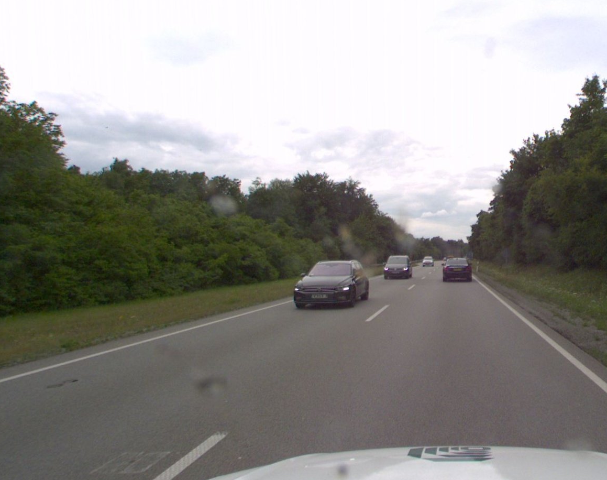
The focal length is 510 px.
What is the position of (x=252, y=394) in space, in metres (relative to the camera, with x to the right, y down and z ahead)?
(-0.49, 1.72, 6.01)

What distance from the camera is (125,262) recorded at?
29.8m

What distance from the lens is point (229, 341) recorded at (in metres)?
10.1

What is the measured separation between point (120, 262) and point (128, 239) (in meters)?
3.02

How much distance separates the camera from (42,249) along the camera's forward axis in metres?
26.0

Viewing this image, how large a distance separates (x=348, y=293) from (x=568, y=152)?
18.4 metres

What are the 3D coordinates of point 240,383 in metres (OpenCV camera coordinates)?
(-0.67, 1.73, 6.57)

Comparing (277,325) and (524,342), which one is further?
(277,325)

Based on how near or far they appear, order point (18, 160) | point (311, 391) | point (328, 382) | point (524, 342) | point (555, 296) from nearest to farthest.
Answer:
point (311, 391) < point (328, 382) < point (524, 342) < point (555, 296) < point (18, 160)

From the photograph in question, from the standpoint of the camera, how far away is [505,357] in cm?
694

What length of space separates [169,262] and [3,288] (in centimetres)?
1131

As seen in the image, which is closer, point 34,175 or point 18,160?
point 18,160

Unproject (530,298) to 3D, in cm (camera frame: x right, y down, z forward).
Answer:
(827, 210, 1710)

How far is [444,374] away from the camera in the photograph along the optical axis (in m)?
6.23

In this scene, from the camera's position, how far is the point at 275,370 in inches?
287

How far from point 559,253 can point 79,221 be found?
2643cm

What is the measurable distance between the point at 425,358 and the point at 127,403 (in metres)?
3.81

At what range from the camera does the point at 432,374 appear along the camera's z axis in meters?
6.34

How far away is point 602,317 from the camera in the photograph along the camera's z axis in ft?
36.4

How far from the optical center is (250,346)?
9370 mm

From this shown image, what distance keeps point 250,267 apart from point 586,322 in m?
38.0

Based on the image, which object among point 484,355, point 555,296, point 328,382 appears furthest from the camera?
point 555,296

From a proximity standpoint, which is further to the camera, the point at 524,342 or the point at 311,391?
the point at 524,342
